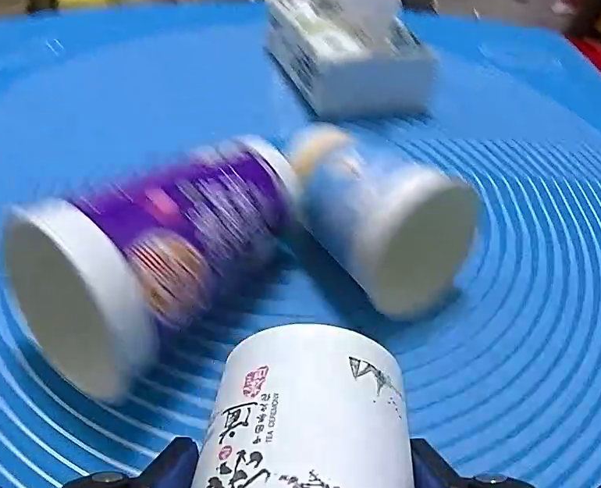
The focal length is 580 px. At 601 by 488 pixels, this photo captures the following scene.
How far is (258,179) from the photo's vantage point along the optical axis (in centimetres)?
25.3

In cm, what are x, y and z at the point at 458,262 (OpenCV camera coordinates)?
(7.7, 0.8, 27.7)

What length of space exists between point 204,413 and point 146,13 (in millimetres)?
466

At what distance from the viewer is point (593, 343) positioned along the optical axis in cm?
26.6

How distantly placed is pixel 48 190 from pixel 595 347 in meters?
0.320

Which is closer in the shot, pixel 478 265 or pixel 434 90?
pixel 478 265

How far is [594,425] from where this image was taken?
0.753 ft

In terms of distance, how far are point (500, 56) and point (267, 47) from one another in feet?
0.753

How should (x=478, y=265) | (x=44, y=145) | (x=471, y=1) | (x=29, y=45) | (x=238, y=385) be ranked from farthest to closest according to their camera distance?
(x=471, y=1)
(x=29, y=45)
(x=44, y=145)
(x=478, y=265)
(x=238, y=385)

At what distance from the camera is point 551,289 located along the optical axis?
29.4 centimetres

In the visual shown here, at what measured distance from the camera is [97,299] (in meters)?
0.179

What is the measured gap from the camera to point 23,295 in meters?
0.217

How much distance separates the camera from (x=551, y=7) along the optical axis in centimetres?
136.8

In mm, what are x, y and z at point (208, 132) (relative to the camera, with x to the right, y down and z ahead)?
(-61, -76, 384)

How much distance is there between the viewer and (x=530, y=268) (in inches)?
11.88

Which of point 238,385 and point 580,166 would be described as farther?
point 580,166

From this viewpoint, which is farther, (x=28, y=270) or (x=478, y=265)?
(x=478, y=265)

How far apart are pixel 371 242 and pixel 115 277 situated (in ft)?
0.352

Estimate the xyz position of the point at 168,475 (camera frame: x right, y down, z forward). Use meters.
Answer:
(-0.027, 0.046, 0.109)

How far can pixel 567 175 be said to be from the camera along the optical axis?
0.379 m

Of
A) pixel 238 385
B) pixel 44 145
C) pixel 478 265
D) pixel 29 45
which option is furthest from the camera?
pixel 29 45

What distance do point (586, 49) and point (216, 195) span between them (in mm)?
1089

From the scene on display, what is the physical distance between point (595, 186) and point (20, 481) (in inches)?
15.24
